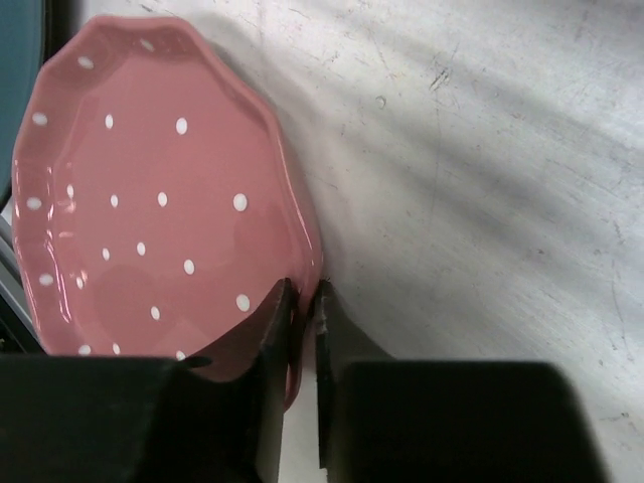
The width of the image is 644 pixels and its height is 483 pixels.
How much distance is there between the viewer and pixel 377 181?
0.136 m

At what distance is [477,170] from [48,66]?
0.614 ft

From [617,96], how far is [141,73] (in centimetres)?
17.7

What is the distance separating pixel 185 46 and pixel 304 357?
13.3 cm

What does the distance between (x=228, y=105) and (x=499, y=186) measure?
10.5 cm

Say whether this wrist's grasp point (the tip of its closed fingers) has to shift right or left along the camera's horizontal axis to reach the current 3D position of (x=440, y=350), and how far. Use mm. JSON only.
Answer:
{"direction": "right", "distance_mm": 46}

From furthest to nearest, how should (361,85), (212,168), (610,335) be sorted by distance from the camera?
(212,168) > (361,85) > (610,335)

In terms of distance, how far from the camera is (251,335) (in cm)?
9.2

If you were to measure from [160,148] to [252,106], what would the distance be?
5.5 cm

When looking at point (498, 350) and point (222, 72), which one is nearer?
point (498, 350)

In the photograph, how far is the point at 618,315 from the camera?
0.107m

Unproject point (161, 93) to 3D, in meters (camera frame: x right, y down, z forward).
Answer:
(-0.070, -0.067, 0.170)

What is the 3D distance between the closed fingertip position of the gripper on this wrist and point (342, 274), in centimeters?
1.5

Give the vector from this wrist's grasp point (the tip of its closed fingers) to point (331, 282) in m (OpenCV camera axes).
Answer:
(0.010, -0.003, 0.001)

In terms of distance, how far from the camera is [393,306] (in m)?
0.139

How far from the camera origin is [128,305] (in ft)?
0.641

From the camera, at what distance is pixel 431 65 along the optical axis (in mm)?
123

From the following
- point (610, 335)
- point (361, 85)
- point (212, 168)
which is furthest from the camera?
point (212, 168)

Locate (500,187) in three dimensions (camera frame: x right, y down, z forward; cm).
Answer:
(5.3, -1.8, 11.8)

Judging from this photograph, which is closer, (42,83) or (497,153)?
(497,153)

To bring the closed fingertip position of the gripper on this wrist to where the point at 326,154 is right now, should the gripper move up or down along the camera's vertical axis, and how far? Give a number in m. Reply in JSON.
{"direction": "up", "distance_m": 0.051}

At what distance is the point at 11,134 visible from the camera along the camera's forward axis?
0.705 ft

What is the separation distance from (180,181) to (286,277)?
0.065m

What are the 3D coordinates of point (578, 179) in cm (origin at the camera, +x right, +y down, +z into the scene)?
(7.1, -1.9, 10.8)

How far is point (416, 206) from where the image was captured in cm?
13.1

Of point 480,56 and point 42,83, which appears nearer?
point 480,56

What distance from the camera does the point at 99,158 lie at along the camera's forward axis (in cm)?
19.3
